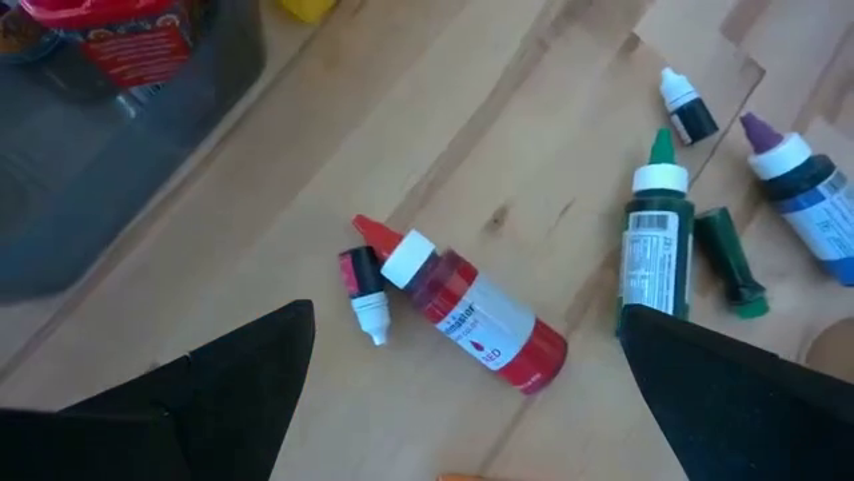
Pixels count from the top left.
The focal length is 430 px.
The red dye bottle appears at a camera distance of 7.8 inches.
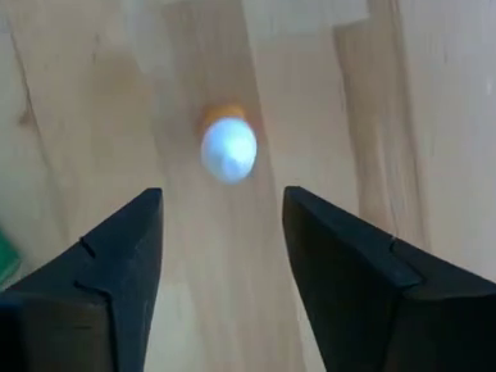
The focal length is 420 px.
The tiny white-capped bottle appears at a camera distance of 4.8 inches.
